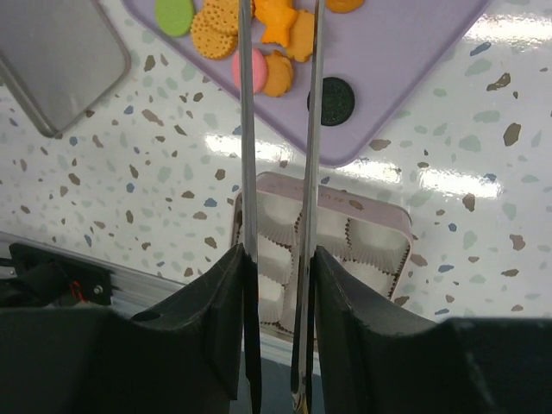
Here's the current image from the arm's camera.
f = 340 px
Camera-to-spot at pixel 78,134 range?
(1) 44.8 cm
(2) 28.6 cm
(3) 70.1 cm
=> (1)
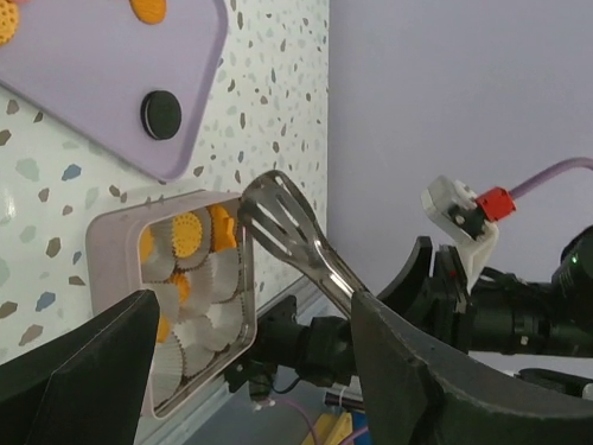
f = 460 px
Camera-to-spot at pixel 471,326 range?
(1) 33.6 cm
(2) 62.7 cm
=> (1)
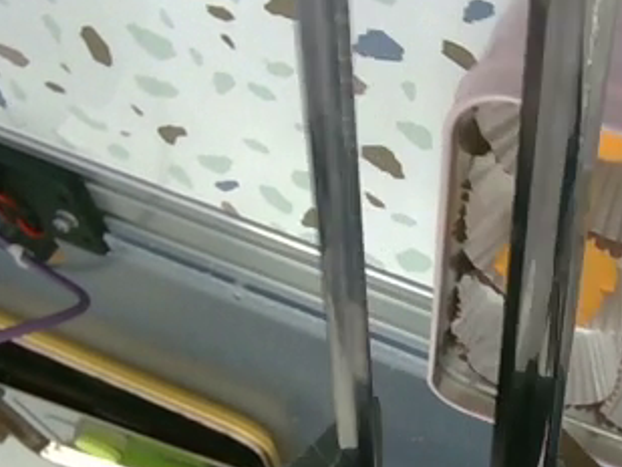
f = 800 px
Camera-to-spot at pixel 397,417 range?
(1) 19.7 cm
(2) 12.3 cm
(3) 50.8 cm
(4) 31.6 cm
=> (3)
